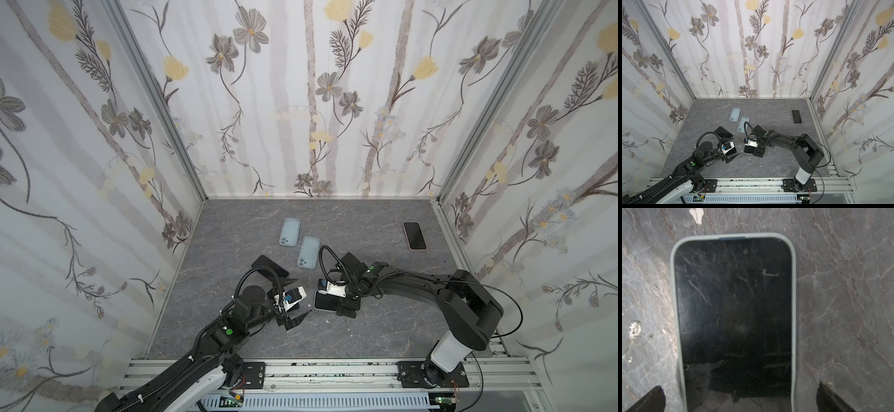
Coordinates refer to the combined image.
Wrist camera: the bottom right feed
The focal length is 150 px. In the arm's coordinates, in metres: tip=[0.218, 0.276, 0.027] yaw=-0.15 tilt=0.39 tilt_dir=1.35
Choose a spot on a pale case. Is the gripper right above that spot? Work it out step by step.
Pale case: at (677, 300)
Where the gripper would land: (737, 388)
Offset right in the image ~ -0.037 m
Offset up in the image ~ 0.055 m
Image right, in the arm's axes = (cos(yaw), sin(yaw)) = (cos(-0.15), sin(-0.15)) = (0.989, -0.149)
Image up, in the arm's axes = (-sin(yaw), cos(yaw)) = (0.149, 0.989)
Move = offset right * image right + offset up * image up = -0.037 * (0.989, -0.149) + 0.055 * (0.149, 0.989) = (-0.028, 0.060) m
Target = tip + move = (0.218, 0.276) + (-0.028, 0.060) = (0.190, 0.336) m
Distance to move = sqrt((-0.028)**2 + 0.060**2) = 0.066 m
Lined up (within 0.02 m)? 0.066 >= 0.02, so no
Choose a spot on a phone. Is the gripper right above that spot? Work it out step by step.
Phone: at (732, 319)
Where the gripper would land: (737, 388)
Offset right in the image ~ -0.003 m
Offset up in the image ~ 0.044 m
Image right, in the arm's axes = (cos(yaw), sin(yaw)) = (cos(-0.15), sin(-0.15)) = (0.989, -0.149)
Image up, in the arm's axes = (-sin(yaw), cos(yaw)) = (0.149, 0.989)
Move = offset right * image right + offset up * image up = -0.003 * (0.989, -0.149) + 0.044 * (0.149, 0.989) = (0.004, 0.044) m
Target = tip + move = (0.218, 0.276) + (0.004, 0.044) = (0.222, 0.320) m
Distance to move = sqrt(0.004**2 + 0.044**2) = 0.044 m
Lined up (within 0.02 m)? 0.044 >= 0.02, so no
